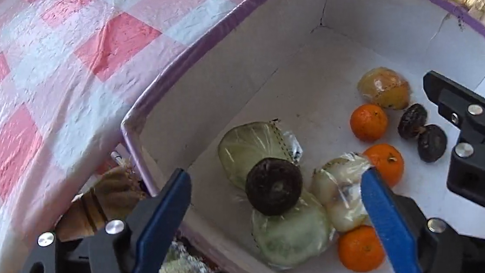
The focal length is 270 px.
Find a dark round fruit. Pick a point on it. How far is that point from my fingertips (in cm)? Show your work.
Where the fingertips would meet: at (276, 174), depth ≈ 13.1 cm
Dark round fruit: at (274, 186), depth ≈ 17.6 cm
Ahead = object depth − fingertip depth = 17.6 − 13.1 = 4.5 cm
Right of the fingertips ≈ -0.1 cm
Down from the fingertips ≈ 2.1 cm
Straight-line distance = √(ahead² + right² + down²) = √(4.5² + (-0.1)² + 2.1²) = 5.0 cm
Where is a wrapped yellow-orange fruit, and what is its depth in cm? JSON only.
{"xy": [385, 87], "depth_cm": 25.9}
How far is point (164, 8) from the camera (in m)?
0.192
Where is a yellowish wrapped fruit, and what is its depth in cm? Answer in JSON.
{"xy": [343, 192], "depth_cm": 20.0}
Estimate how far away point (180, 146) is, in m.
0.200
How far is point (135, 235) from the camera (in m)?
0.066
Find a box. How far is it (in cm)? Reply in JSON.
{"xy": [235, 22], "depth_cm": 19.3}
